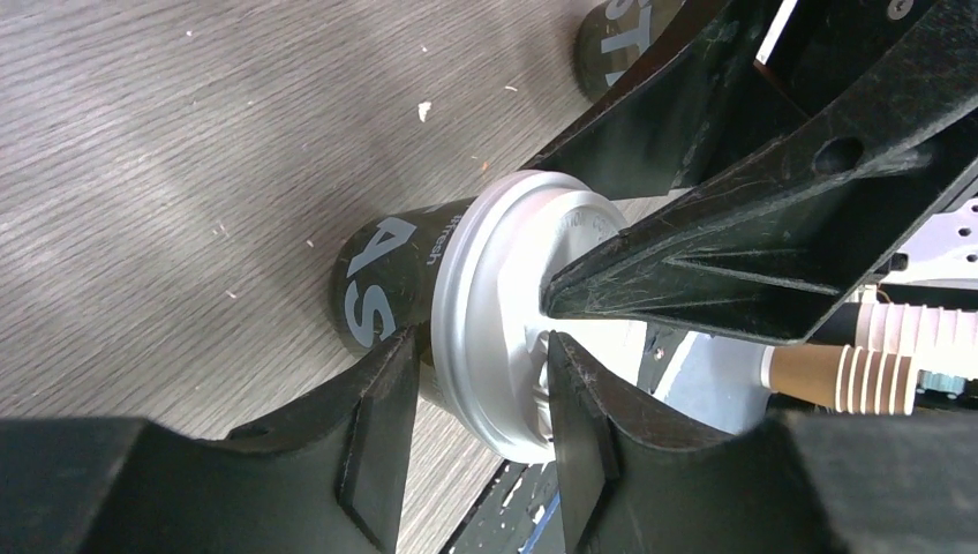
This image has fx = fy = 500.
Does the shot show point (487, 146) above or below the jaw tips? Above
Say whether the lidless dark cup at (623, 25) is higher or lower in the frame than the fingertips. Higher
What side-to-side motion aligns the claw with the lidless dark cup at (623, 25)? Right by 77 millimetres
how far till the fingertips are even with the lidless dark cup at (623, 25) 201 millimetres
